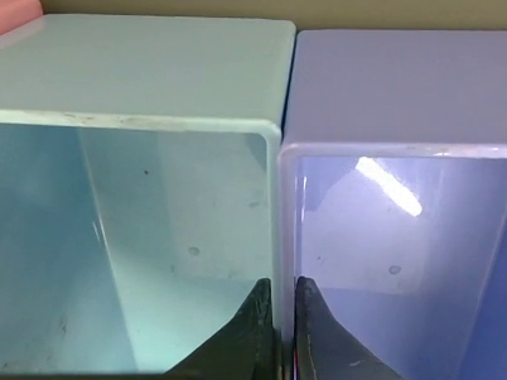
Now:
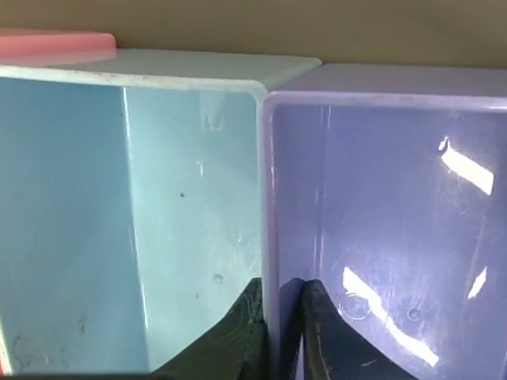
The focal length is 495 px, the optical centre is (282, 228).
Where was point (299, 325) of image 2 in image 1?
moved
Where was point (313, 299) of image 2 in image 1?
on the gripper
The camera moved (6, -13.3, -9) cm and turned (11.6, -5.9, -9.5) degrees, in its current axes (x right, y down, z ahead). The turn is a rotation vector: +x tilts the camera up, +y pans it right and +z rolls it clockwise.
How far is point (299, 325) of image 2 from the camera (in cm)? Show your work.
In image 1: it moved, so can't triangulate
Depth ≈ 12.9 cm
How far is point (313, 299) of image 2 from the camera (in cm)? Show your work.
In image 1: it moves with the camera, so can't triangulate
Depth ≈ 12.3 cm
